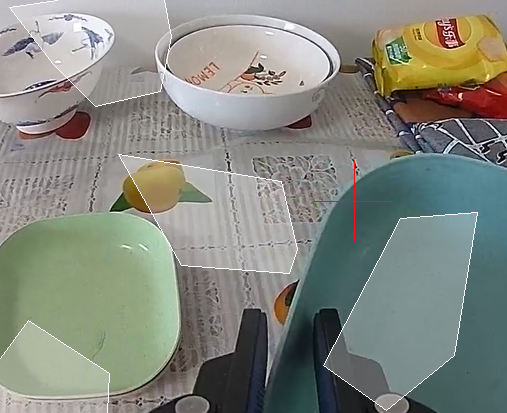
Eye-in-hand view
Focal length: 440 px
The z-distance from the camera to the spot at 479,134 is 0.417m.
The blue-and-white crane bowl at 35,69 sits 0.465m from the camera.
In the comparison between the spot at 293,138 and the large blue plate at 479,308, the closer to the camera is the large blue plate at 479,308.
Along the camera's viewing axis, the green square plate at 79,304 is 0.293m out.
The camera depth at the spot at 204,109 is 0.401m.
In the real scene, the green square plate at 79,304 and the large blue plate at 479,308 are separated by 0.260m, point to point.
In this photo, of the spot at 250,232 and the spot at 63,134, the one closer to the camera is the spot at 250,232.
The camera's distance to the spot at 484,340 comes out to 0.132m.
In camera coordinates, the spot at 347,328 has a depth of 0.134m.
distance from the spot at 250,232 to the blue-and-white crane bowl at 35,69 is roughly 0.340m
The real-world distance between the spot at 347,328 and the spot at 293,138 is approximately 0.337m.
